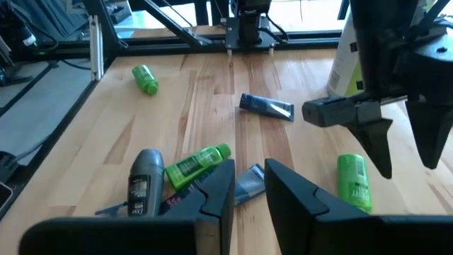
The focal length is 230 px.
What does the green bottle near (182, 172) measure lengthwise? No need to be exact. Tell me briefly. 0.10 m or so.
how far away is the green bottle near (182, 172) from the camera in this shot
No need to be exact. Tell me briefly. Depth: 0.32 m.
